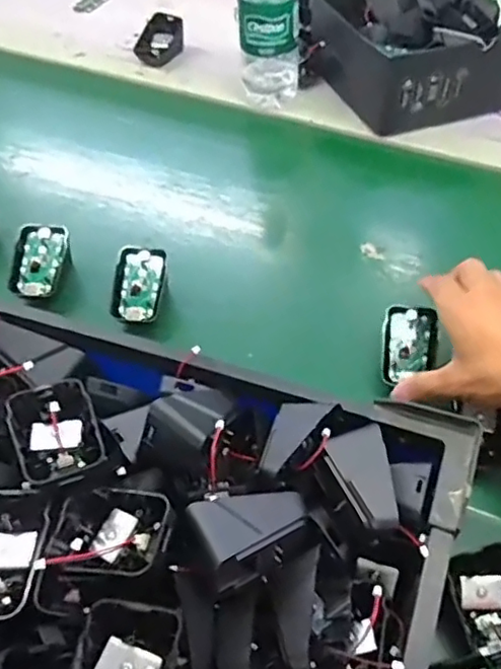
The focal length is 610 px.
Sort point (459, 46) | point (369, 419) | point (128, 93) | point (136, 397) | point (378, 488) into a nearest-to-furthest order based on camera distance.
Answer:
1. point (378, 488)
2. point (369, 419)
3. point (136, 397)
4. point (459, 46)
5. point (128, 93)

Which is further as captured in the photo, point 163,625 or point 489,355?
point 489,355

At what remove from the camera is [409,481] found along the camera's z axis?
0.355 m

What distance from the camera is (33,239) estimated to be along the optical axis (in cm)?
57.1

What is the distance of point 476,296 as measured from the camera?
0.426m

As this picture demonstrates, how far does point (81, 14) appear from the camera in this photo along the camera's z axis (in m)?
0.906

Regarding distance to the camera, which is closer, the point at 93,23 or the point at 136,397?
the point at 136,397

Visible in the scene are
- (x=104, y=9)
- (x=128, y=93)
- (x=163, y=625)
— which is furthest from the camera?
(x=104, y=9)

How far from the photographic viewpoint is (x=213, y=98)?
75.7 cm

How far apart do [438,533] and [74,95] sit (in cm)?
74.4

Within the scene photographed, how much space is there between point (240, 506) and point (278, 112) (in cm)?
53.4

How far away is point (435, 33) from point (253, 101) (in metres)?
0.225

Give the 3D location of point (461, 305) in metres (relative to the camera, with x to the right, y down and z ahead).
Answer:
(0.153, -0.020, 0.426)

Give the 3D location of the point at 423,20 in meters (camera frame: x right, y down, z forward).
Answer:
(0.203, -0.363, 0.713)

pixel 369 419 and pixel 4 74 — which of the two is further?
pixel 4 74

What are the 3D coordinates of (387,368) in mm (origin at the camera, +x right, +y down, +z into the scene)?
(113, 28, 485)

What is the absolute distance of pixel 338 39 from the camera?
70.3cm

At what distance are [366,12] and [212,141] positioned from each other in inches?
8.99

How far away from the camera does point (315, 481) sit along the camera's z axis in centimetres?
36.2

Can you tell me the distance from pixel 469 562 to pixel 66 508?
24.9cm

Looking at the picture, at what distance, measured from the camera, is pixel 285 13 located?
675 millimetres

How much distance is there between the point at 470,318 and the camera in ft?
1.364

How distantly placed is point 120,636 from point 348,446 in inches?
6.17
